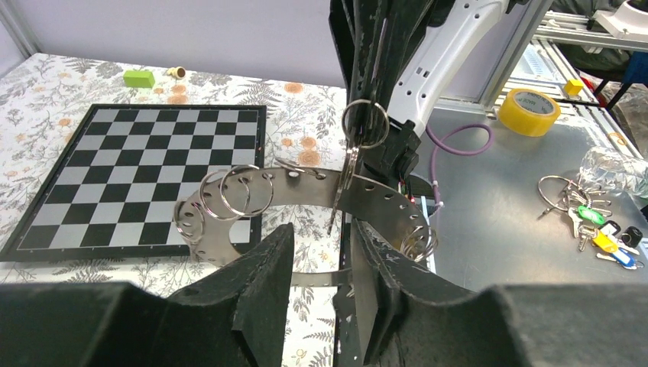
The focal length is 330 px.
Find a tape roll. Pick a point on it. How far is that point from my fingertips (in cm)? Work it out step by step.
Where the fingertips would meet: pixel (320, 228), depth ≈ 14.9 cm
Tape roll: pixel (529, 111), depth ≈ 70.1 cm
Ahead = object depth - fingertip depth = 70.1 - 14.9 = 55.2 cm
Right of the fingertips ≈ 44.2 cm
Down from the fingertips ≈ -18.2 cm
Total distance = √(ahead² + right² + down²) = √(55.2² + 44.2² + (-18.2)²) = 73.0 cm
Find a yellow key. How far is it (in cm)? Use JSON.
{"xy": [601, 241], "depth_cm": 50.4}
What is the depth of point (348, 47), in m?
0.162
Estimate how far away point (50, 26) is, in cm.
70.3
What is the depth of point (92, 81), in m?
0.675
